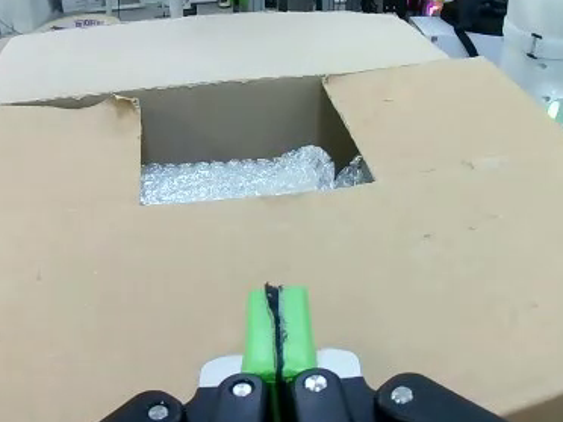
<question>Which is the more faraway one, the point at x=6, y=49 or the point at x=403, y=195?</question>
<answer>point at x=6, y=49</answer>
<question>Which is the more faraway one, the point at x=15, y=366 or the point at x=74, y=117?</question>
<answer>point at x=74, y=117</answer>
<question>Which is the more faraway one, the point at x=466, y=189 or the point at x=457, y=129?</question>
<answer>point at x=457, y=129</answer>
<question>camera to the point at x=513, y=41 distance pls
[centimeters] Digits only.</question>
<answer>66.0</answer>
